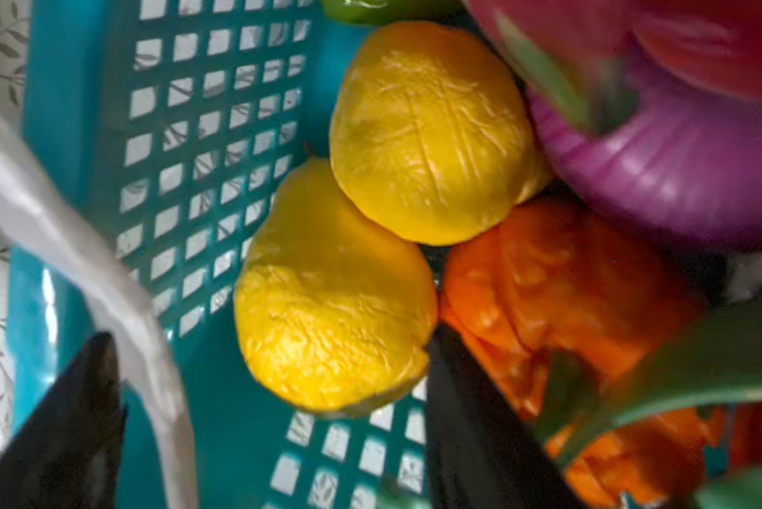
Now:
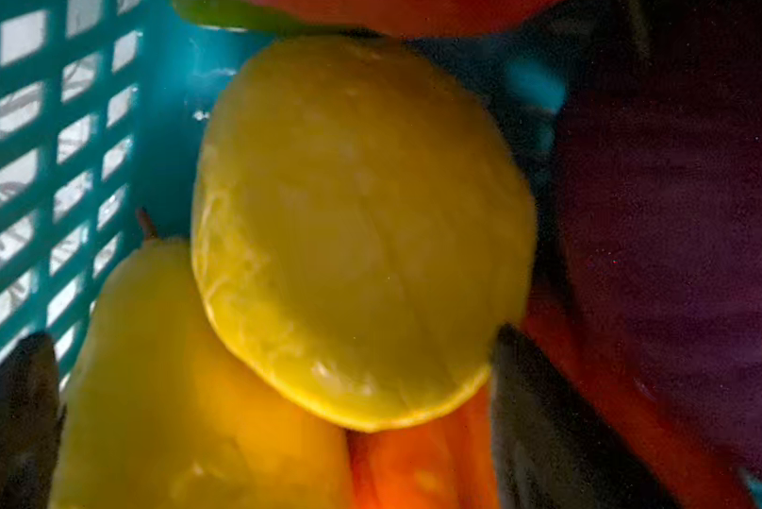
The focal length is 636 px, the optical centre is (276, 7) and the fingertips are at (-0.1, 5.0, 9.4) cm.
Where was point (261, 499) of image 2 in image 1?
[376, 266]
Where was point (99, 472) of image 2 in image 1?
[282, 249]
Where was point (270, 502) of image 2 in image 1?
[381, 269]
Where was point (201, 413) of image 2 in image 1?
[342, 227]
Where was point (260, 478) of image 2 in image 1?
[375, 258]
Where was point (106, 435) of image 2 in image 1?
[286, 233]
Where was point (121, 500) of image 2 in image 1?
[297, 260]
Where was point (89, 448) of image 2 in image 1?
[276, 239]
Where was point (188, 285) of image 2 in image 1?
[329, 177]
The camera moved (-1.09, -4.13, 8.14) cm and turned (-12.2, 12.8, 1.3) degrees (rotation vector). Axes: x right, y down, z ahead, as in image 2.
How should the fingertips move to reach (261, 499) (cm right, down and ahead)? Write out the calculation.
Same point in image 1: (376, 266)
Lens distortion: small
Corrected for the turn = (376, 266) rotated by (12.2, -12.8, -1.3) degrees = (235, 116)
Disparity in y = 116 - 499 = -383 px
Pixels from centre = 116 - 7 = 109 px
Depth = (focal length * move down - pixels from centre * move ahead) / disparity = (636 * (-4.13) - 109 * 8.14) / (-383) = (-2626.68 - 887.26) / (-383) = -3513.94 / (-383) = 9.2 cm
Right of the camera ≈ -0.2 cm
Down from the camera ≈ 6.7 cm
From the fingertips = (right, down, depth) - fingertips = (-0.2, 6.7, 9.2) - (-0.1, 5.0, 9.4) = (-0.1, 1.7, -0.2) cm
Between the fingers? maybe
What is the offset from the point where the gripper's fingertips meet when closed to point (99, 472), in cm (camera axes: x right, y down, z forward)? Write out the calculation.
Same point in image 1: (282, 249)
Lens distortion: small
Corrected for the turn = (282, 249) rotated by (12.2, -12.8, -1.3) degrees = (145, 108)
Disparity in y = 108 - 472 = -364 px
Pixels from centre = 108 - 7 = 101 px
Depth = (focal length * move down - pixels from centre * move ahead) / disparity = (636 * (-4.13) - 101 * 8.14) / (-364) = (-2626.68 - 822.14) / (-364) = -3448.82 / (-364) = 9.5 cm
Right of the camera ≈ -2.6 cm
Down from the camera ≈ 6.5 cm
From the fingertips = (right, down, depth) - fingertips = (-2.6, 6.5, 9.5) - (-0.1, 5.0, 9.4) = (-2.5, 1.5, 0.1) cm
Between the fingers? maybe
